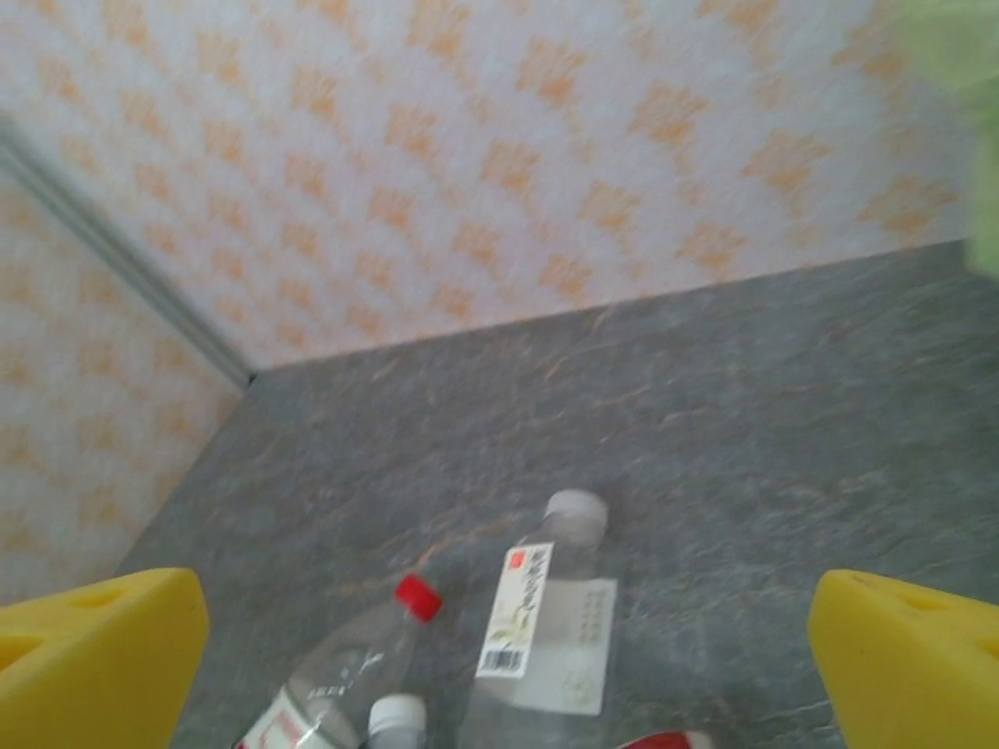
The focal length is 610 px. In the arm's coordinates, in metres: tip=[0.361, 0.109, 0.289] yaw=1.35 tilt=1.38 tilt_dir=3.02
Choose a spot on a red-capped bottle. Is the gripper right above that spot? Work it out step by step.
Red-capped bottle: pixel (351, 671)
Going straight down, the gripper lands: below the picture
Offset right in the picture ≈ -0.222 m
Offset up in the picture ≈ 0.129 m
Picture right, in the arm's axes = (cos(yaw), sin(yaw)) = (cos(1.35), sin(1.35)) = (0.219, 0.976)
Picture up, in the arm's axes = (-sin(yaw), cos(yaw)) = (-0.976, 0.219)
Move = offset right × picture right + offset up × picture up = -0.222 × (0.219, 0.976) + 0.129 × (-0.976, 0.219) = (-0.175, -0.188) m
New position = tip + move = (0.361, 0.109) + (-0.175, -0.188) = (0.186, -0.079) m
Distance to move = √((-0.175)² + (-0.188)²) = 0.257 m
Lined up (within 0.02 m)? 0.257 ≥ 0.02, so no
